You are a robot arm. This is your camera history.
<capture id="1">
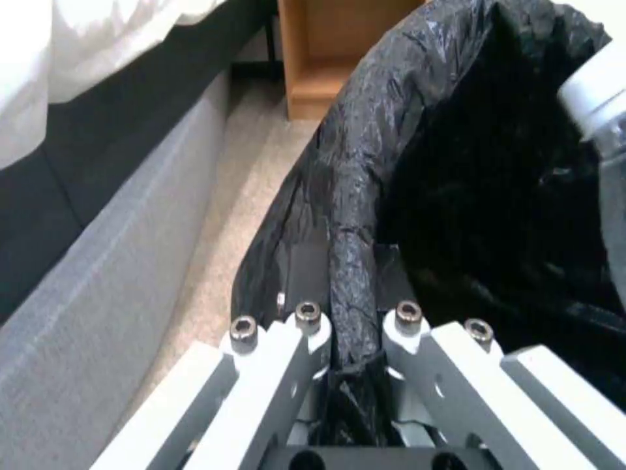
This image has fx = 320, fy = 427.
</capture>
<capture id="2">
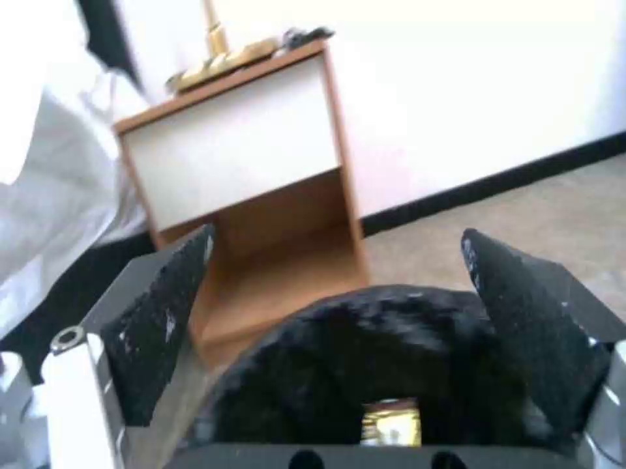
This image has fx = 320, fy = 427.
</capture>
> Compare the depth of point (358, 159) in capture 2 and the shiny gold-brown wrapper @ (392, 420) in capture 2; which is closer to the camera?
the shiny gold-brown wrapper @ (392, 420) in capture 2
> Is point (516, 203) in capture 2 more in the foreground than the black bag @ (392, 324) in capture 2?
no
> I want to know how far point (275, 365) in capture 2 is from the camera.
29.3cm
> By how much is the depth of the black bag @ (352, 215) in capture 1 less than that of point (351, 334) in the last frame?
19.6cm
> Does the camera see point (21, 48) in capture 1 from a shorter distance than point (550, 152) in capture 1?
no
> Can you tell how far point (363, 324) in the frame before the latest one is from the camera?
9.4cm
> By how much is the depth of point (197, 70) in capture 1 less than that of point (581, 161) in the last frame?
25.4cm
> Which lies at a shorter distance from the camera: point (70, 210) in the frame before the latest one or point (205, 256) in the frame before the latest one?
point (70, 210) in the frame before the latest one
